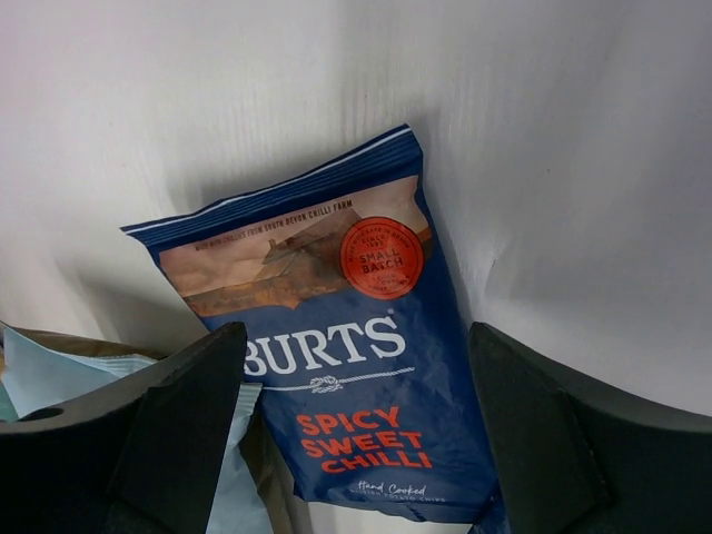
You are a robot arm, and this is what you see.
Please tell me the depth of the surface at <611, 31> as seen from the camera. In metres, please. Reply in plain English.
Around 0.111 m.
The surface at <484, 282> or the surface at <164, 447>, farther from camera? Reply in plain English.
Farther: the surface at <484, 282>
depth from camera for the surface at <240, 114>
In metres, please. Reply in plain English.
About 0.171 m from the camera.
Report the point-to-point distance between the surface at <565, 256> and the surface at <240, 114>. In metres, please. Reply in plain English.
Best guess: 0.131 m.
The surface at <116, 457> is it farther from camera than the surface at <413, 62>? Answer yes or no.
no
